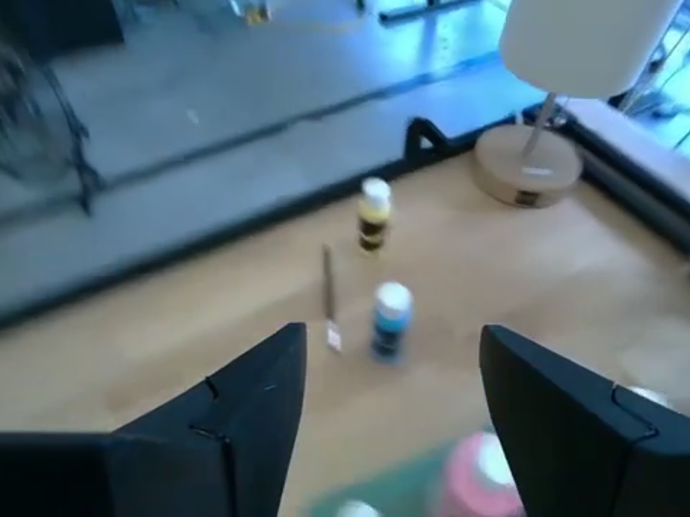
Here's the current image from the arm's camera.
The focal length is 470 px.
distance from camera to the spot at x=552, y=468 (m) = 0.07
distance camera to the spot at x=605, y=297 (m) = 0.53
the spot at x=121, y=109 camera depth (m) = 2.15
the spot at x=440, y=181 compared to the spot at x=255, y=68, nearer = spot at x=440, y=181
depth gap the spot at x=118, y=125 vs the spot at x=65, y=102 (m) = 0.52
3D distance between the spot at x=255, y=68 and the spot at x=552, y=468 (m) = 2.59
